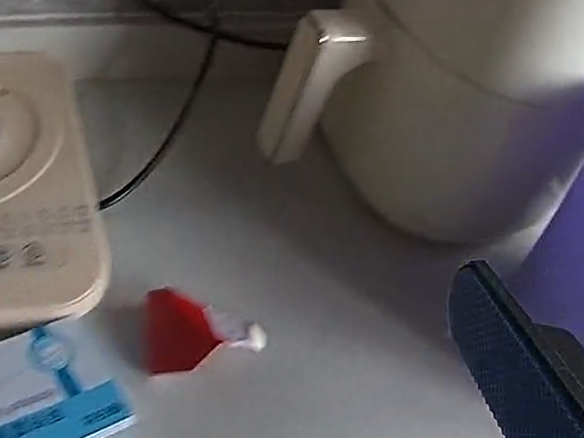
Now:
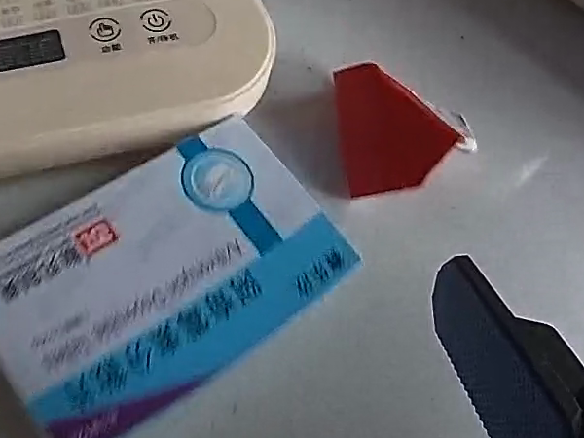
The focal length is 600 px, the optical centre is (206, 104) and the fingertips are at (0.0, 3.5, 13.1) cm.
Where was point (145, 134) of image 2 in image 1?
[13, 321]
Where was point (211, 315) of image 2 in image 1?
[29, 427]
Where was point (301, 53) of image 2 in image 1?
[142, 275]
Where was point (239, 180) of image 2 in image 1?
[64, 355]
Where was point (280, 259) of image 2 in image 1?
[78, 403]
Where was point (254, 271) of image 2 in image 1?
[60, 407]
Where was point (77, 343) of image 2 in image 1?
out of view
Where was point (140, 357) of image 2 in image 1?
out of view
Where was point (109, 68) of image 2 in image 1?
out of view
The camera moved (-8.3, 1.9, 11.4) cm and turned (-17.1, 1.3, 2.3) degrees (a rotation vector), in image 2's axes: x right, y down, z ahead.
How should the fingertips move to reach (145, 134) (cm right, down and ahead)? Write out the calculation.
Same point in image 1: (13, 321)
Lens distortion: too large to triangulate
Depth by eye ≈ 18.5 cm
Right of the camera = (x − centre x) × depth ÷ focal length = (145 − 206) × 18.5 ÷ 600 = -1.9 cm
Down from the camera = (y − centre y) × depth ÷ focal length = (134 − 104) × 18.5 ÷ 600 = 0.9 cm
Offset = (right, down, depth) − fingertips = (-1.9, 0.9, 18.5) − (0.0, 3.5, 13.1) = (-1.9, -2.6, 5.4) cm
Between the fingers? no
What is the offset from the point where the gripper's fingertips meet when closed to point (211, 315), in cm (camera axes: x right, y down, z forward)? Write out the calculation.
Same point in image 1: (29, 427)
Lens distortion: too large to triangulate
Depth by eye ≈ 15.4 cm
Right of the camera ≈ 0.1 cm
Down from the camera ≈ 5.7 cm
Offset = (right, down, depth) − fingertips = (0.1, 5.7, 15.4) − (0.0, 3.5, 13.1) = (0.1, 2.2, 2.3) cm
Between the fingers? no
